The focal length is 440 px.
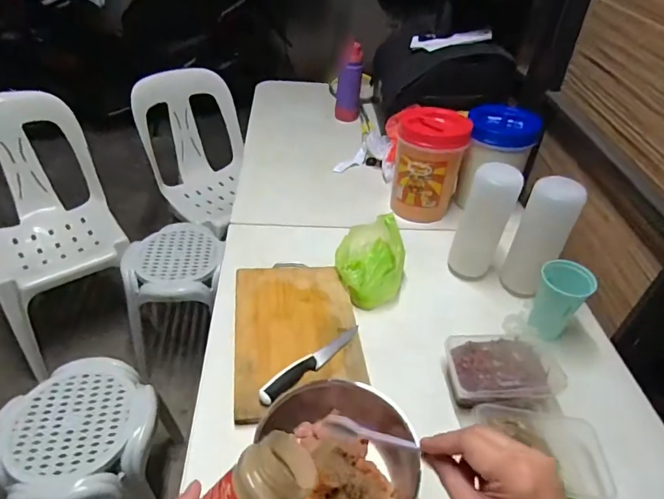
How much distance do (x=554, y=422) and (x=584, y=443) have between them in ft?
0.147

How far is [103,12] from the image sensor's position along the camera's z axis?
201.2 cm

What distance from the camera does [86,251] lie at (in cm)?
133.6

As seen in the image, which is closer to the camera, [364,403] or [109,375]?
[364,403]

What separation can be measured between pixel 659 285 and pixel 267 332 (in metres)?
0.658

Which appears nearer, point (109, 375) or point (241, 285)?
point (241, 285)

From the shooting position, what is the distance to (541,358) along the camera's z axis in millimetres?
721

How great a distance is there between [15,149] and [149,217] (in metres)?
0.745

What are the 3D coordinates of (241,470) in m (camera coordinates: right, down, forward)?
(-0.079, 0.193, 0.387)

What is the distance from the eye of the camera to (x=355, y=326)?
79.1cm

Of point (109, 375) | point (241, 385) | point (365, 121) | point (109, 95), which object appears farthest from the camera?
point (109, 95)

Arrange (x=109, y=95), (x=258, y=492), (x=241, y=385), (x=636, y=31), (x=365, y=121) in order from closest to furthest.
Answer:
(x=258, y=492) → (x=241, y=385) → (x=636, y=31) → (x=365, y=121) → (x=109, y=95)

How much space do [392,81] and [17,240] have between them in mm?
1212

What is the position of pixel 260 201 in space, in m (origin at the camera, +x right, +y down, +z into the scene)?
(-0.174, -0.117, 1.078)

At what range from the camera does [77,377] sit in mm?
1002

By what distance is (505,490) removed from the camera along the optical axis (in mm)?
293

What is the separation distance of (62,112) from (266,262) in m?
0.887

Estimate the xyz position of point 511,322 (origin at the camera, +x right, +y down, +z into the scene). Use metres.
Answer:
(0.345, 0.140, 0.852)

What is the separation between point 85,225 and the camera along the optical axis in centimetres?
140.4

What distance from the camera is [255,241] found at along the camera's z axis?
972mm

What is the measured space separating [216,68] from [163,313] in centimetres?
148.9

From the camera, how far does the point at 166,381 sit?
1.453 metres

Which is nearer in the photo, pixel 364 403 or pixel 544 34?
pixel 364 403
